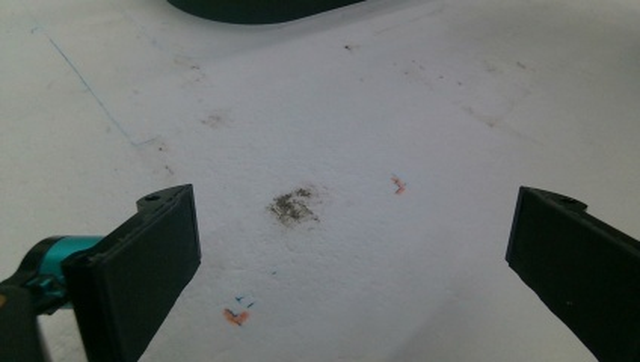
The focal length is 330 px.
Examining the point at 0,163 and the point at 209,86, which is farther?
the point at 209,86

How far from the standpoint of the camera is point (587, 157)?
204 millimetres

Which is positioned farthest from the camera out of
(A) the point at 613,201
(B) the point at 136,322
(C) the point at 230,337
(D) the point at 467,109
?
(D) the point at 467,109

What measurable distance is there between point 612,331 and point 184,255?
0.322ft

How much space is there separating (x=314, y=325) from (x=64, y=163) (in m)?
0.140

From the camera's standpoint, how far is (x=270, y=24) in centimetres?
26.6

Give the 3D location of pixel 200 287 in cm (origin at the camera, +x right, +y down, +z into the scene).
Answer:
(-4.6, 4.1, 12.6)

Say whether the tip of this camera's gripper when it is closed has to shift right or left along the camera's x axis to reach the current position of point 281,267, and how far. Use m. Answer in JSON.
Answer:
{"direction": "left", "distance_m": 0.025}

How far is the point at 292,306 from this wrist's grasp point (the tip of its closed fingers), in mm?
47

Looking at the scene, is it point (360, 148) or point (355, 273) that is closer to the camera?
point (355, 273)

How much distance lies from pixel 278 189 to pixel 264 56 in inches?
4.79

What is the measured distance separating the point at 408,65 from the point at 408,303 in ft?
0.607

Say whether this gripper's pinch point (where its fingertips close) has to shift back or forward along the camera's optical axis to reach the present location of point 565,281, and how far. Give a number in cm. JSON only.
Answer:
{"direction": "back", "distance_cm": 3.6}

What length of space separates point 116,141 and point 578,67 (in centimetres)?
36.0

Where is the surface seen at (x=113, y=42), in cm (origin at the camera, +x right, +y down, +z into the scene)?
(-14.3, -9.6, 22.5)

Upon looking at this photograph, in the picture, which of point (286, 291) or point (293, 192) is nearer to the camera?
point (286, 291)

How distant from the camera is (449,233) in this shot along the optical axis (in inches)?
6.09

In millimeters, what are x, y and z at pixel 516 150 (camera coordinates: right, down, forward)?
(121, -19, 201)

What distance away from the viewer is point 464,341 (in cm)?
12.4

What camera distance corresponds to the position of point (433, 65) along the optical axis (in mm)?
256

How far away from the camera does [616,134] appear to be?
8.81 inches

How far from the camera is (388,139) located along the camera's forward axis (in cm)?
19.3

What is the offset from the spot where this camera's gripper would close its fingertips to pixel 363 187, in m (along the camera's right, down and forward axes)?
(0.012, -0.004, 0.053)

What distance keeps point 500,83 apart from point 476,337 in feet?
0.654

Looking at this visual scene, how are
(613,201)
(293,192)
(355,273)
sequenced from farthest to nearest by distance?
(613,201), (293,192), (355,273)

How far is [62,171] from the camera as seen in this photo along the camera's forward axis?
15.2cm

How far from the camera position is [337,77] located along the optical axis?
22.9 cm
